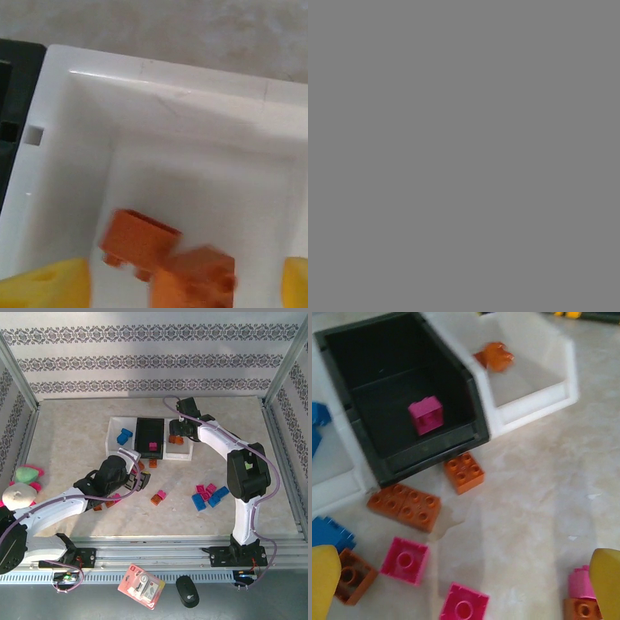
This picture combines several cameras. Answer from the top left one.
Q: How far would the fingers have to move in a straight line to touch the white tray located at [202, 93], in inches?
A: ~2.5 inches
